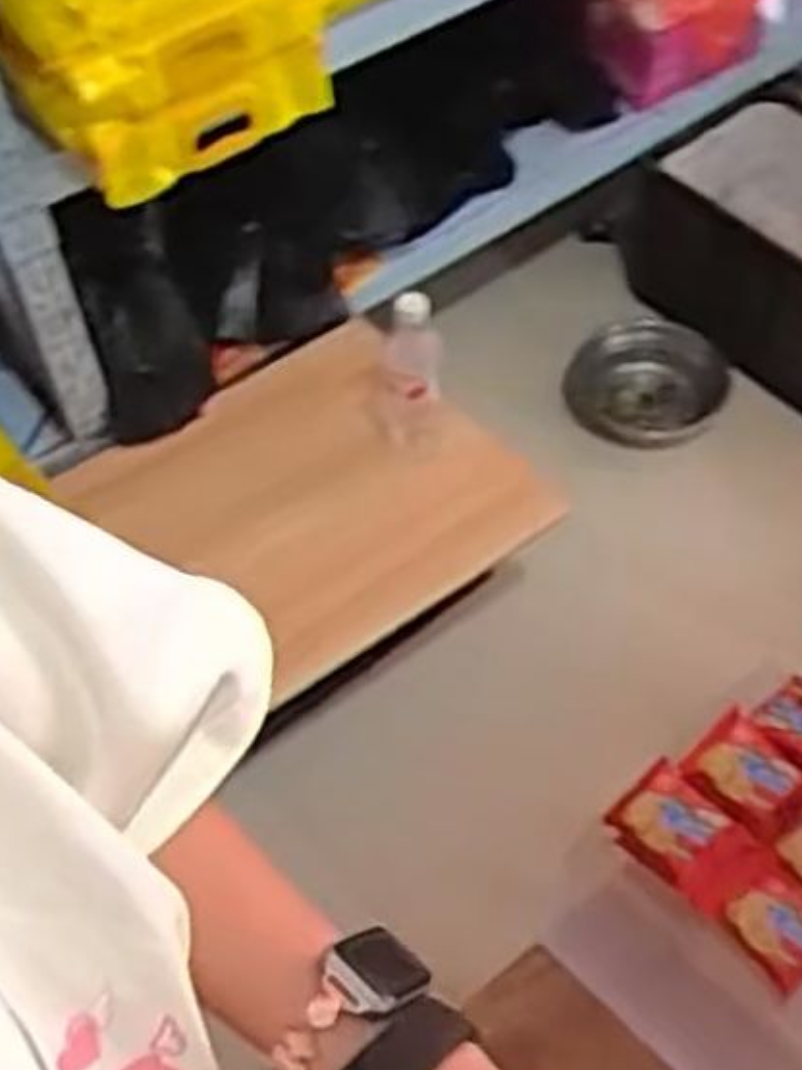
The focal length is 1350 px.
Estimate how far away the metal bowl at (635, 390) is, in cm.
192.9
